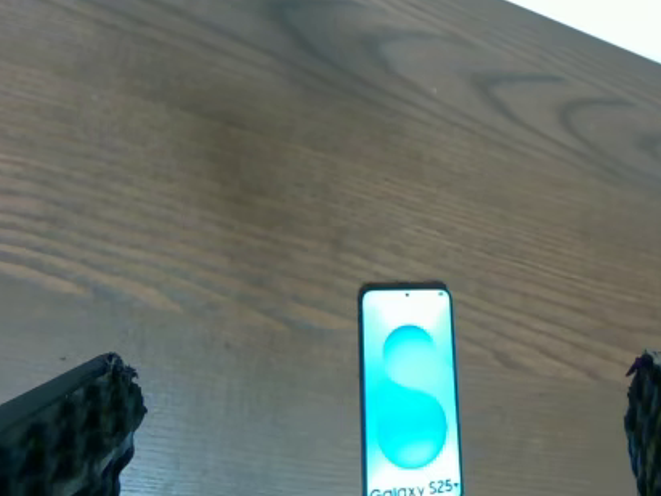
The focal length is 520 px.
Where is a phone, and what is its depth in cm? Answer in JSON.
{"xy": [408, 337], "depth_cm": 39.3}
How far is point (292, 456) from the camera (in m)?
0.354
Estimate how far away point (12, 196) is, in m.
0.333
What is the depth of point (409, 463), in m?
0.373
